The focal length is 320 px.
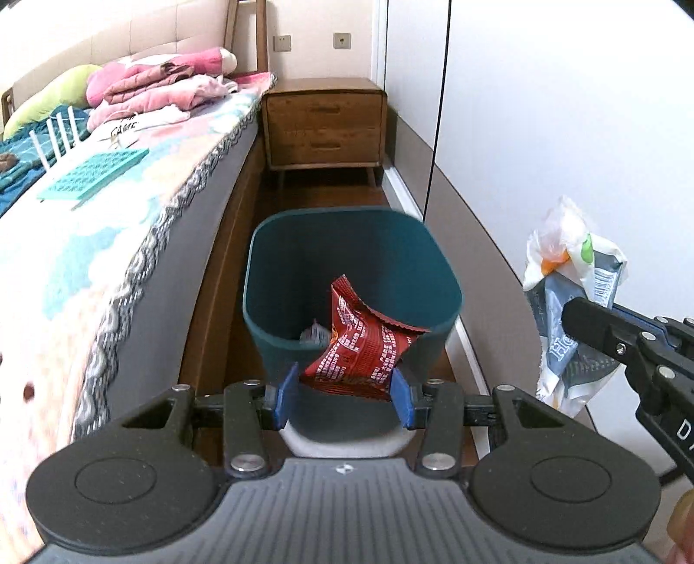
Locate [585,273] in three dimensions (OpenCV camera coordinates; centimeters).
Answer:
(10.5, -0.6, 11.2)

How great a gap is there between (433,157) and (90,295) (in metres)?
0.823

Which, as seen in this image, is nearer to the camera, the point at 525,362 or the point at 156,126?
the point at 525,362

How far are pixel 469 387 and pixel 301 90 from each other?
1.150 m

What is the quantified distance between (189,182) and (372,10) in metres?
1.324

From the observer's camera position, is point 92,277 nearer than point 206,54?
Yes

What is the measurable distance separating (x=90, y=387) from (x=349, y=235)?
1.216ft

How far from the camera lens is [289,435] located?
0.479 m

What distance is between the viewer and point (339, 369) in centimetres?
13.2

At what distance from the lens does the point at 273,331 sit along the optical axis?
1.393 ft

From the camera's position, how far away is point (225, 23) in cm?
99.2

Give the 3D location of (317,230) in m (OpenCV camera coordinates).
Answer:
(-0.036, -0.077, 0.438)

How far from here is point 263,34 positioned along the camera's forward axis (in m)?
1.079

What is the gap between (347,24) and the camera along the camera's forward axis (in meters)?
1.146

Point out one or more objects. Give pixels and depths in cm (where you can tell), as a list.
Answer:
- wooden nightstand (325, 126): 117.5 cm
- bed (130, 208): 39.5 cm
- teal perforated tray (93, 176): 46.0 cm
- small white scrap (315, 334)
- dark teal bin (278, 260): 43.3 cm
- crumpled red snack wrapper (365, 347): 13.2 cm

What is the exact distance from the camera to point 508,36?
0.369 m

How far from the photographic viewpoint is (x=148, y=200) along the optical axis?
418 millimetres

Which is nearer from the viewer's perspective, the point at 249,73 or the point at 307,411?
the point at 307,411
